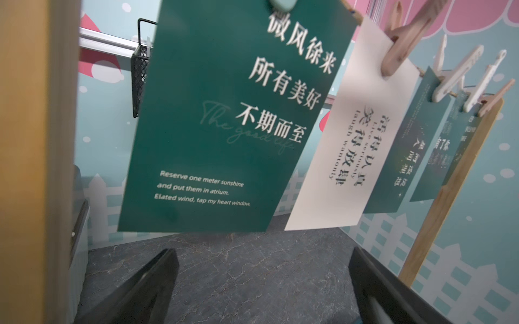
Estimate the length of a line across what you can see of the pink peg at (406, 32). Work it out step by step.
Actual span ≈ 3.0 cm
Opposite edges: (389, 19), (419, 41)
Apparent span = sqrt((419 - 389)^2 + (41 - 19)^2) = 37 px
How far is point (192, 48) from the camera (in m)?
0.083
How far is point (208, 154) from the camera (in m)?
0.106
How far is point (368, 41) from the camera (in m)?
0.124
